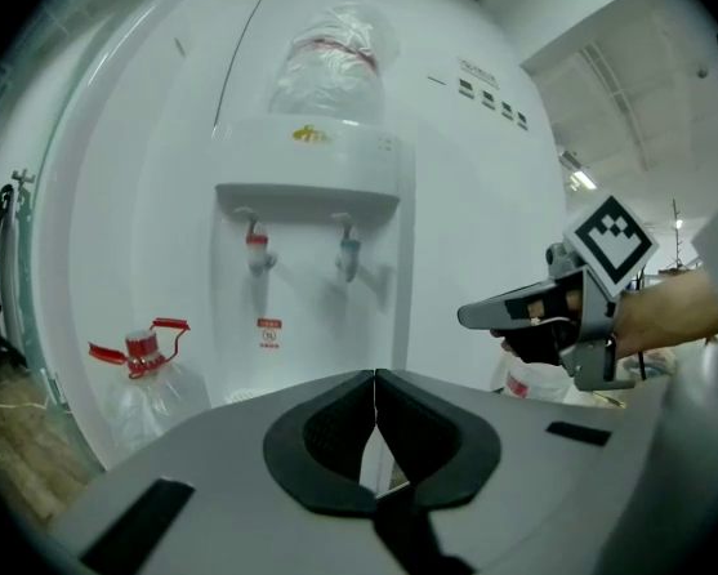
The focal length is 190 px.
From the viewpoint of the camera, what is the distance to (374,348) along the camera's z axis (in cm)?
27.8

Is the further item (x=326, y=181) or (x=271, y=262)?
(x=271, y=262)

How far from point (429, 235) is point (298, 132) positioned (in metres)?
0.443

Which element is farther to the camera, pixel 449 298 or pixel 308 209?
pixel 449 298

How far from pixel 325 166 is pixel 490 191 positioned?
2.155 ft

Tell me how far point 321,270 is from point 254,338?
13.2 centimetres

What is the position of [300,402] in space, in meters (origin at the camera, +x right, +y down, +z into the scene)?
(-0.025, 0.049, 0.075)

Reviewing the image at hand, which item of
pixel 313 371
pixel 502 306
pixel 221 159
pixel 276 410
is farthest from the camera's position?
pixel 313 371

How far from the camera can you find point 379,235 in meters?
0.256

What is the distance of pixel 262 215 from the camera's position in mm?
219

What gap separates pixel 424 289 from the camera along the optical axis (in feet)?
1.803

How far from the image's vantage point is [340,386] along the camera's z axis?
0.090m

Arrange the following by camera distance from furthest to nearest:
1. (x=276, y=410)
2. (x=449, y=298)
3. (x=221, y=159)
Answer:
(x=449, y=298), (x=221, y=159), (x=276, y=410)

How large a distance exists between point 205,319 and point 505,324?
0.338 meters

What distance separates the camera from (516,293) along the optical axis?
141mm

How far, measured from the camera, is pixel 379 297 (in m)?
0.270

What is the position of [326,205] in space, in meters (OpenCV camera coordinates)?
(-0.041, -0.102, 0.232)

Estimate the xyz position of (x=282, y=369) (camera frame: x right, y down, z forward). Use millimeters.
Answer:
(-109, 117, 261)

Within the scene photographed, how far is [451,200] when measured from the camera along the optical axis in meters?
0.539

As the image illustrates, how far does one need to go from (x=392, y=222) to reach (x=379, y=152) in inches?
3.73

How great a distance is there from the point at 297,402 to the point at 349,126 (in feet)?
0.952

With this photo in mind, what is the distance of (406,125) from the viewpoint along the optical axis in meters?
0.485

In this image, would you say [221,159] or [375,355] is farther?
[375,355]
